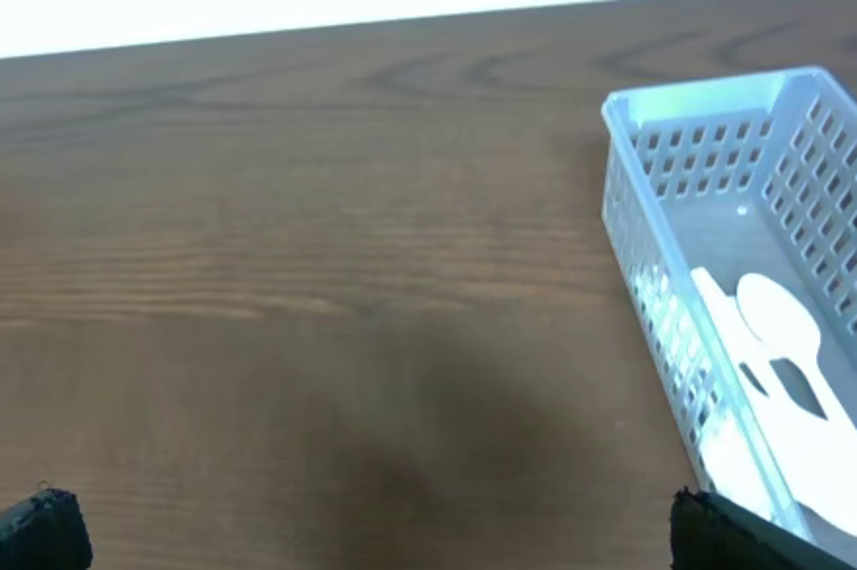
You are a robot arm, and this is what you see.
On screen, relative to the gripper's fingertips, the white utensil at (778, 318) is higher.
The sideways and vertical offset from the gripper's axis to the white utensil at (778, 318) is 0.235 metres to the right and 0.095 metres down.
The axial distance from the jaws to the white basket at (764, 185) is 0.329 metres.
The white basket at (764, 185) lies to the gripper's right.
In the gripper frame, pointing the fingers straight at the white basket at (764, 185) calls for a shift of 0.256 metres to the right and 0.038 metres down.
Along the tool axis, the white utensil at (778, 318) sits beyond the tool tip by 0.250 metres.
